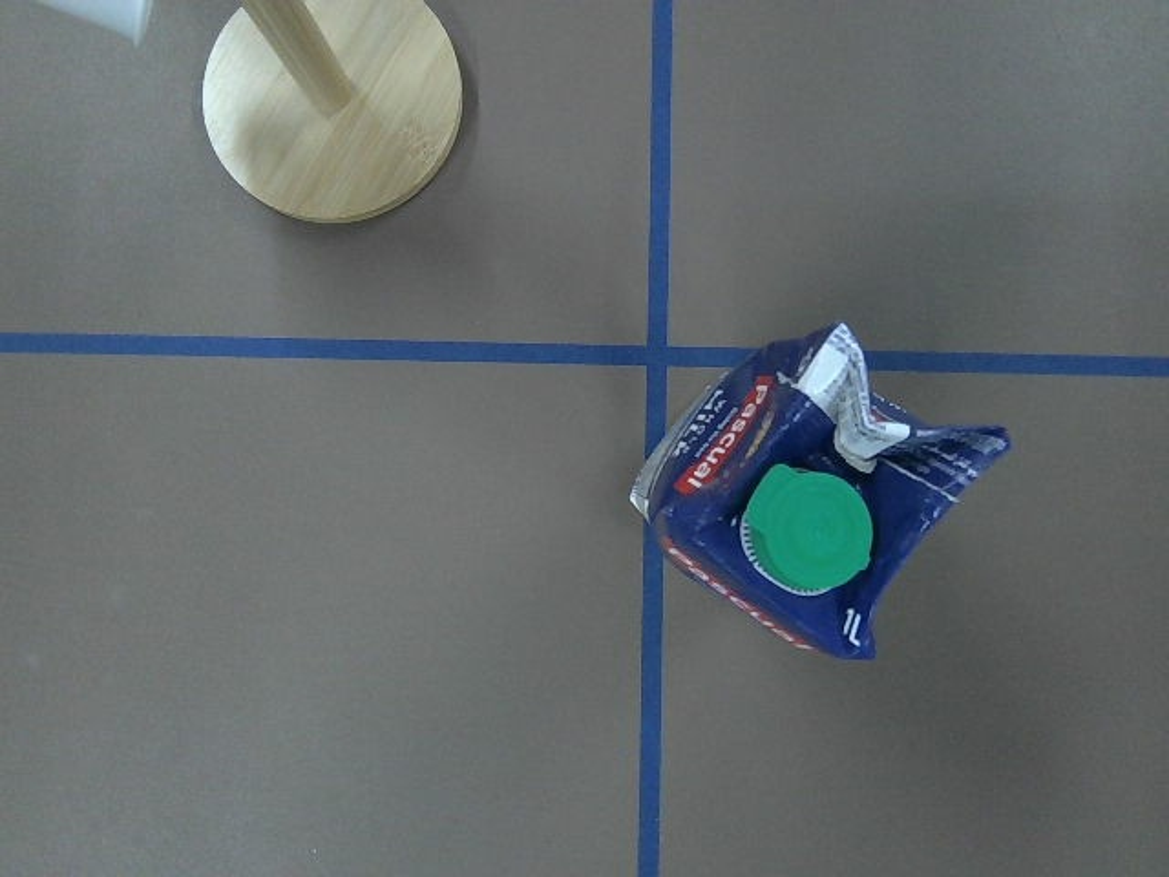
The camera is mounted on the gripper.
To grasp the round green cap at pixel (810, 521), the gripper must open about 3.4 centimeters.
